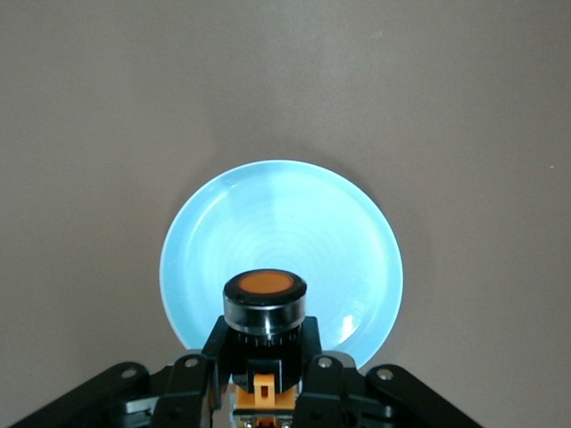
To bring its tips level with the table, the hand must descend 12 centimeters.
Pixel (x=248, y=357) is 14 centimeters above the table.
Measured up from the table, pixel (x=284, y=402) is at 14 centimeters.
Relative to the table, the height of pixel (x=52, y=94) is 0 centimeters.
